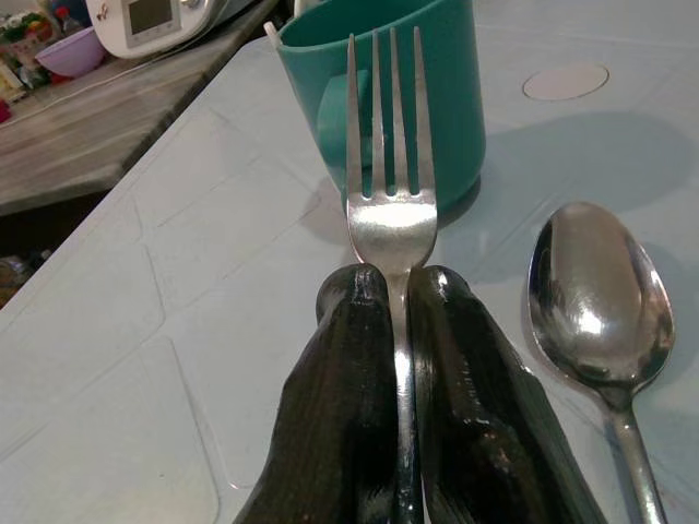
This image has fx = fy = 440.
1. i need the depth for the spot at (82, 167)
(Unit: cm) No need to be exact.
Roughly 47 cm from the viewpoint.
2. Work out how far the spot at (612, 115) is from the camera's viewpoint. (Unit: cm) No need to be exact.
I'd estimate 22 cm.
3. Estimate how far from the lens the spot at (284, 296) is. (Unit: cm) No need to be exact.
20 cm or so.
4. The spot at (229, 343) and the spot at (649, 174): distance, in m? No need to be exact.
It's about 0.19 m.
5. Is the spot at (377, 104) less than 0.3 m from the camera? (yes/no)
yes
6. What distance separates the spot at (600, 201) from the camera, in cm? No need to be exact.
I'd say 18 cm.
